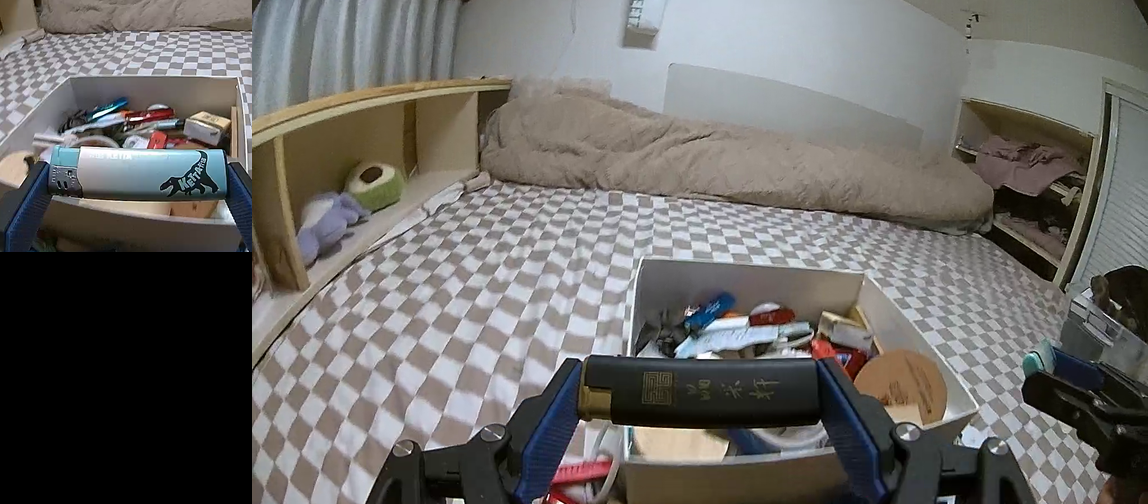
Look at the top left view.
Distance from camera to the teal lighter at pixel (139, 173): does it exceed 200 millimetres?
nope

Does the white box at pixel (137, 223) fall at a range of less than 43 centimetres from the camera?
yep

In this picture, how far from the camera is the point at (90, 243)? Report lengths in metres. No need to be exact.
0.27

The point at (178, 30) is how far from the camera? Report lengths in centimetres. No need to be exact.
94

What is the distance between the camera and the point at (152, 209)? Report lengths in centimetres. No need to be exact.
22

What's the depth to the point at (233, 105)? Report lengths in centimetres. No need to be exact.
40

